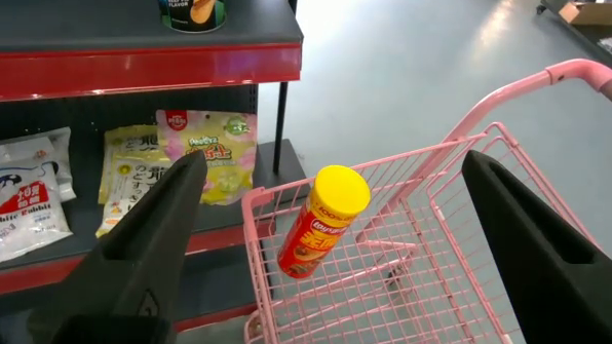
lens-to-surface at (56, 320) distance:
6 cm
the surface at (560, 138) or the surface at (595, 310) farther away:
the surface at (560, 138)
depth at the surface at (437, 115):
177 cm
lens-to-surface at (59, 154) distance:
66 cm
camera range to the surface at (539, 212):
9 cm
